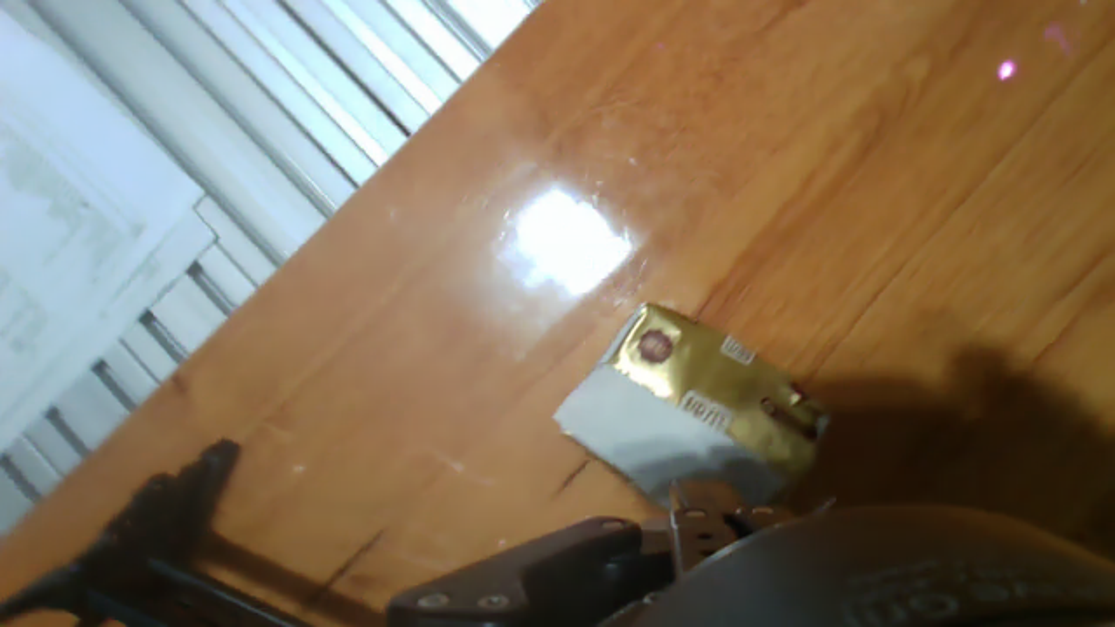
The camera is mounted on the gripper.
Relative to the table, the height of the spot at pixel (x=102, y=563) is 0.105 meters.
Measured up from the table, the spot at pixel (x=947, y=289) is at 0.000 meters.
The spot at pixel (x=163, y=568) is 0.074 meters above the table.
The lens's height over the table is 0.484 meters.
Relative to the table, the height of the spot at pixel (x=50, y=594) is 0.123 meters.
